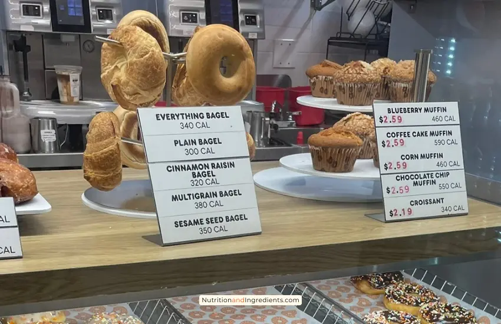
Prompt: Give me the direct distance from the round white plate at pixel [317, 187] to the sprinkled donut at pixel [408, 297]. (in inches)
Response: About 17.0 inches.

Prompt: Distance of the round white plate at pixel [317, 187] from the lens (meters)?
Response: It's 1.203 meters away.

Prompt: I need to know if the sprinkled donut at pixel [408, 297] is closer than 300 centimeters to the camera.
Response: Yes

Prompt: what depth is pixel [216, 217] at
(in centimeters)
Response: Roughly 94.1 centimeters from the viewpoint.

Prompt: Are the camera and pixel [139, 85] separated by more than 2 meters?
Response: No

